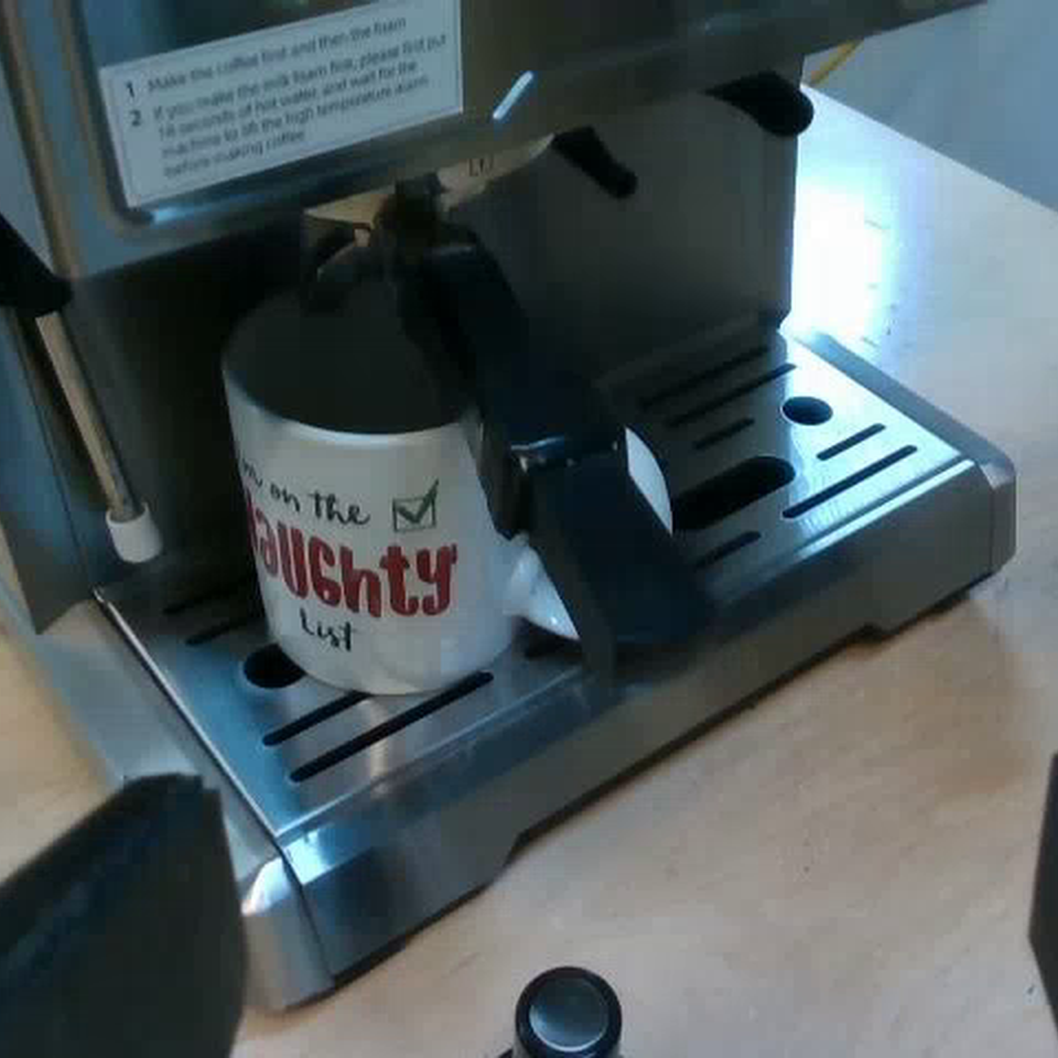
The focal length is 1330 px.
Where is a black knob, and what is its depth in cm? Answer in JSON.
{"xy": [567, 1015], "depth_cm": 30.4}
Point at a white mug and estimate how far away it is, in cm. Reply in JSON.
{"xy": [351, 552], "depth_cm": 34.6}
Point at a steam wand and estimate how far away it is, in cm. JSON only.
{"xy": [98, 441], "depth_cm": 36.4}
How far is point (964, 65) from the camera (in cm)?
140.6
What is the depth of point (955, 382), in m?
0.616
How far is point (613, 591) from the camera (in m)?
0.227
